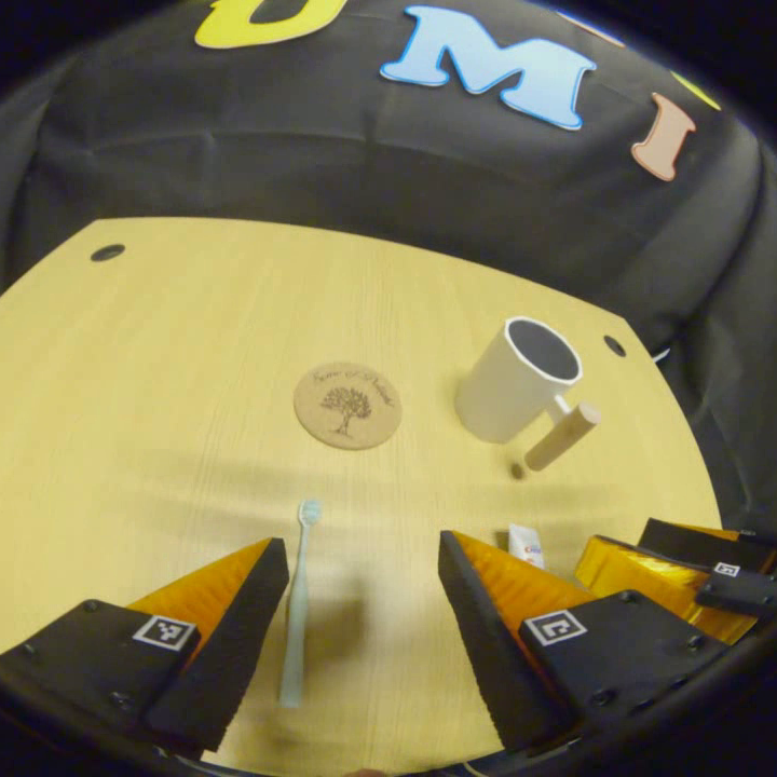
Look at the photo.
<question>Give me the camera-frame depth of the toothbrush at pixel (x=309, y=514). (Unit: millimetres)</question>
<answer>Roughly 241 millimetres.</answer>
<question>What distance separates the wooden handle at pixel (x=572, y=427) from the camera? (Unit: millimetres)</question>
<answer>About 248 millimetres from the camera.</answer>
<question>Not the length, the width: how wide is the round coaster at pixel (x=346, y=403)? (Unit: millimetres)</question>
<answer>About 98 millimetres, judging by the image.</answer>
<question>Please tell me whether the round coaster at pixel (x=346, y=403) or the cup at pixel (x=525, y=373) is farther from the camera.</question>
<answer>The round coaster sits farther back.</answer>
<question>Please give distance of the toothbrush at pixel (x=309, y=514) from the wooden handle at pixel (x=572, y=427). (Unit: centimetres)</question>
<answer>My estimate is 22.5 centimetres.</answer>
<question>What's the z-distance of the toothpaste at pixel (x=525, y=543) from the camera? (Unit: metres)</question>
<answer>0.233 metres from the camera.</answer>
